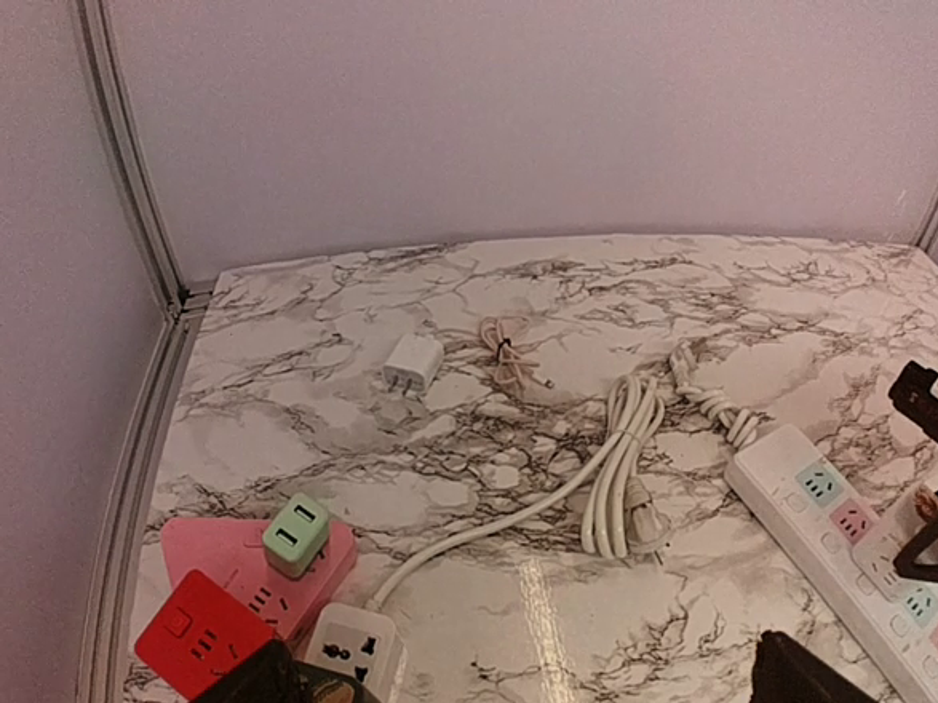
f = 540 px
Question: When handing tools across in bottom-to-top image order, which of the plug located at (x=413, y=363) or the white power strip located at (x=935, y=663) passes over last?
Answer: the plug

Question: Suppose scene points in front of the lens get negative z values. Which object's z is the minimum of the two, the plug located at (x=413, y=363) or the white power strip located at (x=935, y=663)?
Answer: the plug

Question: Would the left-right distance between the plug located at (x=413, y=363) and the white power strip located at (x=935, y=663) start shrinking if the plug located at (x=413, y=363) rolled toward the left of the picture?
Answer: no

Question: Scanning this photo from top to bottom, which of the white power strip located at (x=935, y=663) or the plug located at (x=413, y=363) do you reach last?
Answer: the white power strip

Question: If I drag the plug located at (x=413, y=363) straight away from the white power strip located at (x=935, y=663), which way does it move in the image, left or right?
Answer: left

